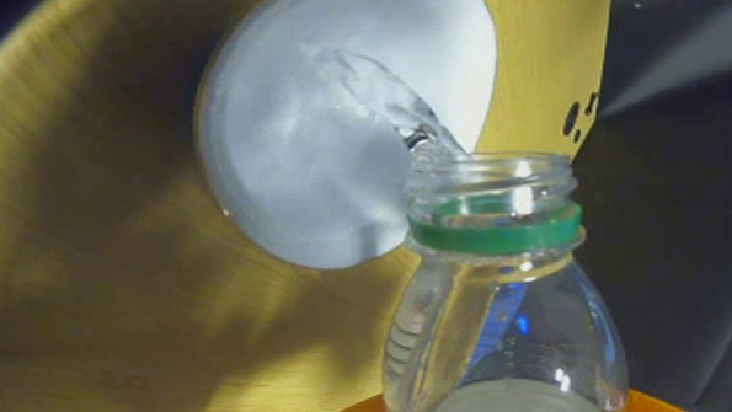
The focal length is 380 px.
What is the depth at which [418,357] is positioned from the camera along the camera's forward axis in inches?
3.27

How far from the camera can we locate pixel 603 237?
15.35 inches

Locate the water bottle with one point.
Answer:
[503, 368]

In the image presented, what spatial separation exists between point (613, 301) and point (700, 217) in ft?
0.592

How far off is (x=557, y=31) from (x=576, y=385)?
33.5 cm

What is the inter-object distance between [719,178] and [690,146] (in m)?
0.068

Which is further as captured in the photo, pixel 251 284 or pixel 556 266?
pixel 251 284

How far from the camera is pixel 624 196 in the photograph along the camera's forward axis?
1.343 ft

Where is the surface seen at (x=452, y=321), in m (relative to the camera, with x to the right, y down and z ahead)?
(0.019, 0.030, 0.079)

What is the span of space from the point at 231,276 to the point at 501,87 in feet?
0.732

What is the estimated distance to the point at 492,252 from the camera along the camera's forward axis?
0.244 feet

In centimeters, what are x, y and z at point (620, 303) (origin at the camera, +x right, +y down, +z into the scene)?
(27.5, 11.9, 32.6)

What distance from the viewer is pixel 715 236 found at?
0.293m

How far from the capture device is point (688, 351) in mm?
240

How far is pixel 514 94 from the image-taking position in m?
0.264

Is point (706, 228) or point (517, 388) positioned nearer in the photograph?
point (517, 388)

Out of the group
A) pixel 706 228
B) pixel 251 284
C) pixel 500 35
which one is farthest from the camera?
pixel 706 228

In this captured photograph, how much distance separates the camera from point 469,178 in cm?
7.8
